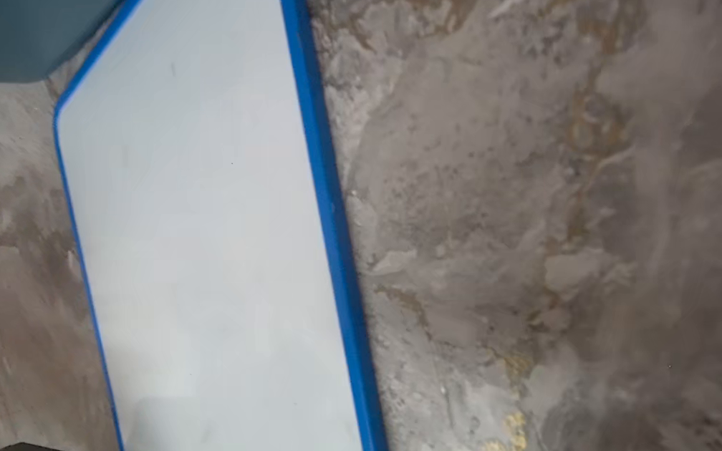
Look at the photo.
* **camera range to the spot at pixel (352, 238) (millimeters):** 139
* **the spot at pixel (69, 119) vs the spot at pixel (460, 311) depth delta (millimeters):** 161
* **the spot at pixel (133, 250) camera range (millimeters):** 239
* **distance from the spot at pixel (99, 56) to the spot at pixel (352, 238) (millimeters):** 178
